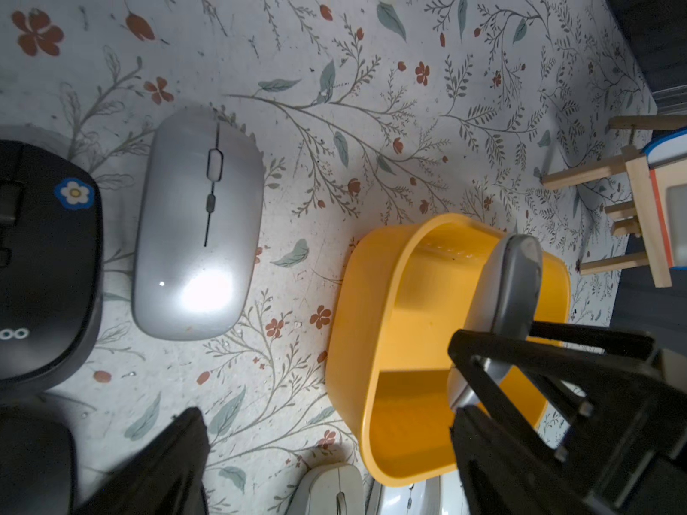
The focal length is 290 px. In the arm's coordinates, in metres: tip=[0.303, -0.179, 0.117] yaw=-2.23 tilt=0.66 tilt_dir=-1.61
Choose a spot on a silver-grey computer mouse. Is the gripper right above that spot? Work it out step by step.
Silver-grey computer mouse: pixel (200, 215)
Going straight down, the gripper lands at: (240, 327)
Gap right in the picture ≈ -0.025 m
Gap up in the picture ≈ 0.064 m
Picture right, in the arm's axes = (cos(yaw), sin(yaw)) = (cos(-2.23), sin(-2.23)) = (-0.612, -0.790)
Picture up, in the arm's axes = (-sin(yaw), cos(yaw)) = (0.790, -0.612)
Move = gap right × picture right + gap up × picture up = -0.025 × (-0.612, -0.790) + 0.064 × (0.790, -0.612) = (0.066, -0.019) m
Goal = tip + move = (0.303, -0.179) + (0.066, -0.019) = (0.369, -0.198) m
Distance to move = √(0.066² + (-0.019)²) = 0.069 m
Lined up (within 0.02 m)? 0.069 ≥ 0.02, so no
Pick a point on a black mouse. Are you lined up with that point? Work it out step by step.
Black mouse: pixel (8, 206)
Going straight down, the gripper lands at: (240, 327)
Gap right in the picture ≈ -0.090 m
Gap up in the picture ≈ 0.067 m
Picture right, in the arm's axes = (cos(yaw), sin(yaw)) = (cos(-2.23), sin(-2.23)) = (-0.612, -0.790)
Picture up, in the arm's axes = (-sin(yaw), cos(yaw)) = (0.790, -0.612)
Move = gap right × picture right + gap up × picture up = -0.090 × (-0.612, -0.790) + 0.067 × (0.790, -0.612) = (0.108, 0.030) m
Goal = tip + move = (0.303, -0.179) + (0.108, 0.030) = (0.411, -0.149) m
Distance to move = √(0.108² + 0.030²) = 0.112 m
Lined up (within 0.02 m)? 0.112 ≥ 0.02, so no
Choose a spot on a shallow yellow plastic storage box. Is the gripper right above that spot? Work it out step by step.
Shallow yellow plastic storage box: pixel (415, 267)
Going straight down, the gripper lands at: (240, 327)
Gap right in the picture ≈ 0.147 m
Gap up in the picture ≈ 0.026 m
Picture right, in the arm's axes = (cos(yaw), sin(yaw)) = (cos(-2.23), sin(-2.23)) = (-0.612, -0.790)
Picture up, in the arm's axes = (-sin(yaw), cos(yaw)) = (0.790, -0.612)
Move = gap right × picture right + gap up × picture up = 0.147 × (-0.612, -0.790) + 0.026 × (0.790, -0.612) = (-0.069, -0.132) m
Goal = tip + move = (0.303, -0.179) + (-0.069, -0.132) = (0.234, -0.311) m
Distance to move = √((-0.069)² + (-0.132)²) = 0.149 m
Lined up (within 0.02 m)? 0.149 ≥ 0.02, so no
